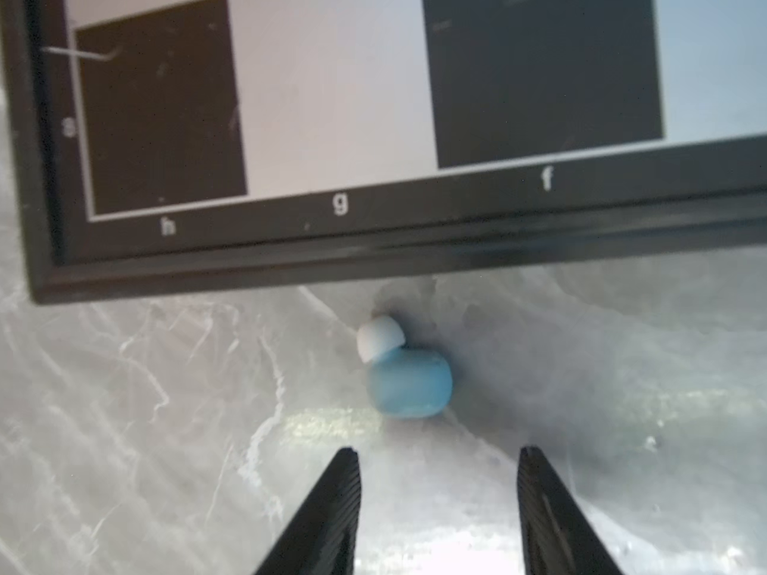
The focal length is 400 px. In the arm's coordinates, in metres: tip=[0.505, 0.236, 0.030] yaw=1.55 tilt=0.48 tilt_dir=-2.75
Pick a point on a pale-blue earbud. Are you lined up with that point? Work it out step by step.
Pale-blue earbud: at (408, 382)
Going straight down, the gripper lands at: (444, 437)
Gap right in the image ≈ -0.006 m
Gap up in the image ≈ 0.018 m
Image right, in the arm's axes = (cos(yaw), sin(yaw)) = (cos(1.55), sin(1.55)) = (0.021, 1.000)
Image up, in the arm's axes = (-sin(yaw), cos(yaw)) = (-1.000, 0.021)
Move = gap right × image right + gap up × image up = -0.006 × (0.021, 1.000) + 0.018 × (-1.000, 0.021) = (-0.018, -0.006) m
New position = tip + move = (0.505, 0.236) + (-0.018, -0.006) = (0.487, 0.230) m
Length of the move = √((-0.018)² + (-0.006)²) = 0.019 m
Lined up (within 0.02 m)? 0.019 < 0.02, so yes
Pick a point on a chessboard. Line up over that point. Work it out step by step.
Chessboard: at (313, 49)
Going straight down, the gripper lands at: (444, 437)
Gap right in the image ≈ -0.017 m
Gap up in the image ≈ 0.083 m
Image right, in the arm's axes = (cos(yaw), sin(yaw)) = (cos(1.55), sin(1.55)) = (0.021, 1.000)
Image up, in the arm's axes = (-sin(yaw), cos(yaw)) = (-1.000, 0.021)
Move = gap right × image right + gap up × image up = -0.017 × (0.021, 1.000) + 0.083 × (-1.000, 0.021) = (-0.083, -0.015) m
New position = tip + move = (0.505, 0.236) + (-0.083, -0.015) = (0.422, 0.221) m
Length of the move = √((-0.083)² + (-0.015)²) = 0.084 m
Already lined up (within 0.02 m)? 0.084 ≥ 0.02, so no
